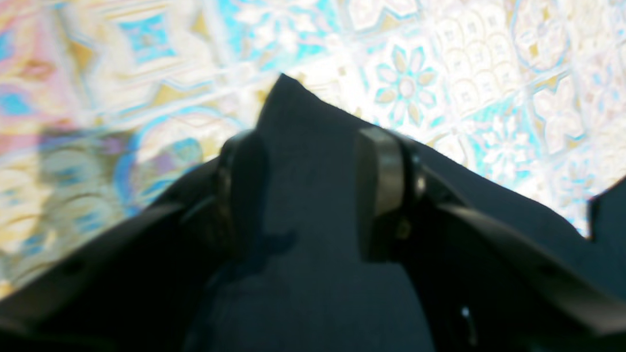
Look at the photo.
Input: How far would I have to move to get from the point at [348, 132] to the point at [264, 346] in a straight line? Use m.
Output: They're about 0.152 m apart.
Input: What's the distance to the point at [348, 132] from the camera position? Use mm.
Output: Roughly 222 mm from the viewpoint.
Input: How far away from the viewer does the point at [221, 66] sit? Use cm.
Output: About 20.8 cm.
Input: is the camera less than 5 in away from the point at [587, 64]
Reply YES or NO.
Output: NO
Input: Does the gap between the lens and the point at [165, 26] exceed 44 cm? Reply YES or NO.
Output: NO
